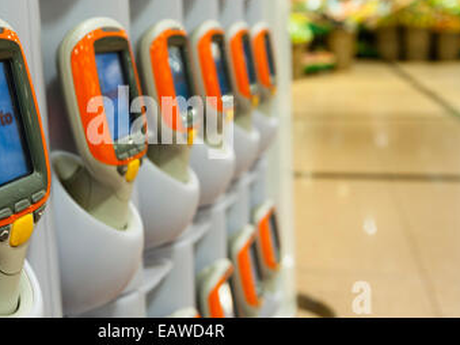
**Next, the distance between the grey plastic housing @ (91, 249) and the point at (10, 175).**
approximately 18.1 cm

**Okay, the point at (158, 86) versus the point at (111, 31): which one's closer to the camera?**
the point at (111, 31)

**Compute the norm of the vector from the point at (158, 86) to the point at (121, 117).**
approximately 11.4 cm

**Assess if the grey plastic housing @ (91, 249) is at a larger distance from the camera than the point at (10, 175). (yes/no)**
yes

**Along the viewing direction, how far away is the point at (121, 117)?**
approximately 71.8 cm

